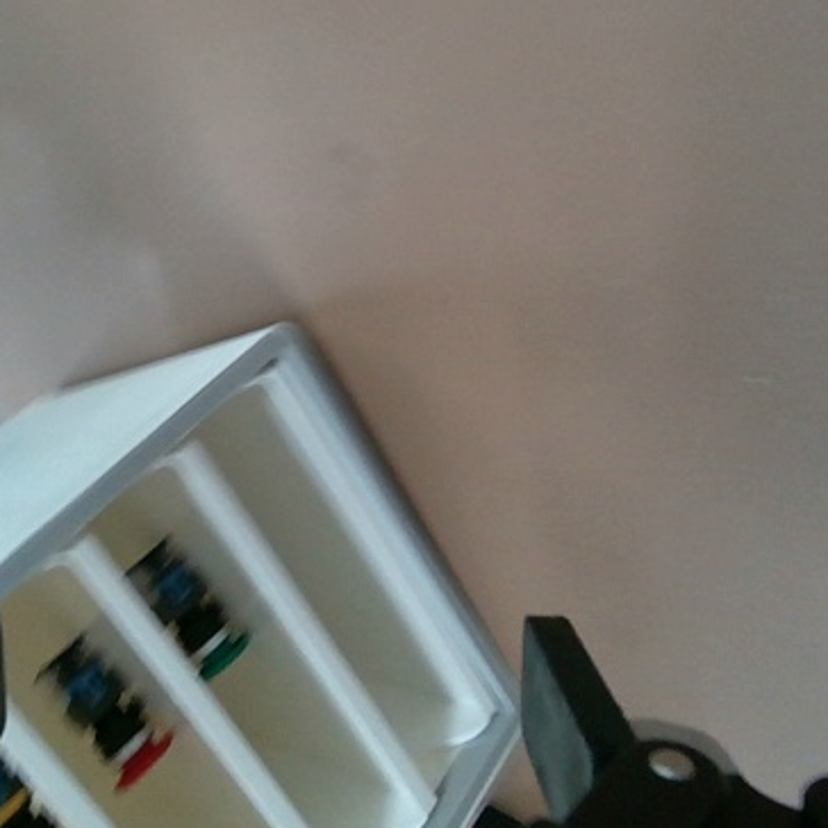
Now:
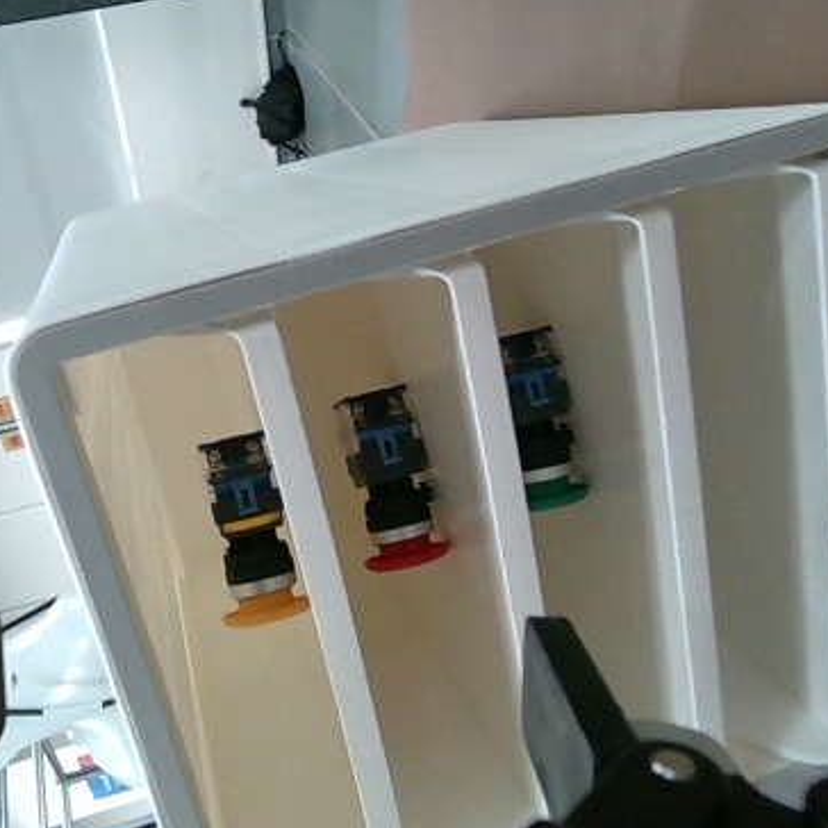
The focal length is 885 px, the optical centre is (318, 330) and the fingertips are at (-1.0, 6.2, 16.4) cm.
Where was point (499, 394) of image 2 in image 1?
[146, 614]
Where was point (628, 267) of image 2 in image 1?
[190, 484]
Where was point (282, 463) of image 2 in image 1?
[15, 746]
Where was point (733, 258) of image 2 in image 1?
[260, 438]
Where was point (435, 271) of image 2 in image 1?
[63, 554]
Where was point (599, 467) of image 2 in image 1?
[246, 619]
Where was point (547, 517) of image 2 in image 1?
[229, 673]
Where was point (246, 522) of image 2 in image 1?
[2, 811]
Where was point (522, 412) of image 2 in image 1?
[171, 612]
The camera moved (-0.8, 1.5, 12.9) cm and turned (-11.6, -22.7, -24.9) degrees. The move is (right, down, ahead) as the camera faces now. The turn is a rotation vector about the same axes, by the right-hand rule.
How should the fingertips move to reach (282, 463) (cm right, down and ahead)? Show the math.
In image 1: (15, 746)
Lens distortion: small, but the point shifts too little to triangulate reliably
Depth by eye ~ 26.5 cm
Right of the camera = (x - centre x) * depth / focal length = (282 - 318) * 26.5 / 885 = -1.1 cm
Down from the camera = (y - centre y) * depth / focal length = (463 - 330) * 26.5 / 885 = 4.0 cm
Offset = (right, down, depth) - fingertips = (-1.1, 4.0, 26.5) - (-1.0, 6.2, 16.4) = (-0.1, -2.2, 10.1) cm
Between the fingers? no
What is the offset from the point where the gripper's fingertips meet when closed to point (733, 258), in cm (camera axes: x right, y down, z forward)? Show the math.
In image 1: (260, 438)
Lens distortion: small
Corrected for the turn = (260, 438) rotated by (11.6, 22.7, 24.9) degrees = (608, 305)
Disparity in x = 608 - 733 = -125 px
Pixels from centre = 608 - 318 = 290 px
Depth = (focal length * move right - pixels from centre * move ahead) / disparity = (885 * (-0.8) - 290 * 12.9) / (-125) = (-708 - 3741) / (-125) = -4449 / (-125) = 35.6 cm
Right of the camera = (x - centre x) * depth / focal length = (733 - 318) * 35.6 / 885 = 16.7 cm
Down from the camera = (y - centre y) * depth / focal length = (258 - 330) * 35.6 / 885 = -2.9 cm
Offset = (right, down, depth) - fingertips = (16.7, -2.9, 35.6) - (-1.0, 6.2, 16.4) = (17.7, -9.1, 19.2) cm
Between the fingers? no
